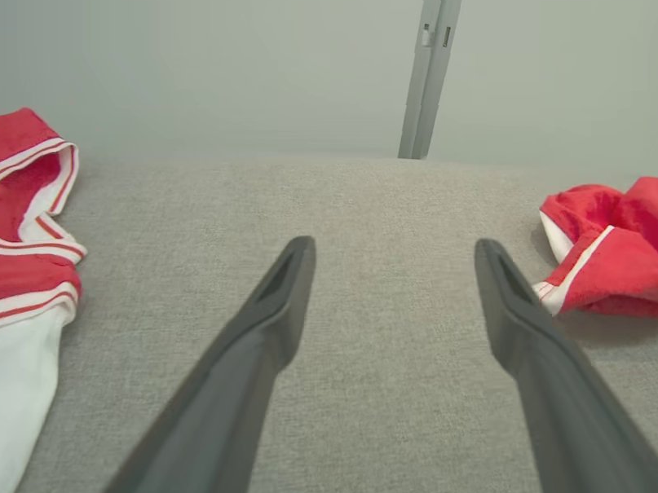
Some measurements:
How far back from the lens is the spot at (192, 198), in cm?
36.6 cm
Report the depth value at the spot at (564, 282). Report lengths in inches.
9.2 in
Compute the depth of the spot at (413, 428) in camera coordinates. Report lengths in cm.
20.6 cm
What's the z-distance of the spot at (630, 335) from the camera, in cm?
25.6 cm
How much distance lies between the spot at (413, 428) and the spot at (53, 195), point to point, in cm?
33.0 cm
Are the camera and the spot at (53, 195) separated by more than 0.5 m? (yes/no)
No
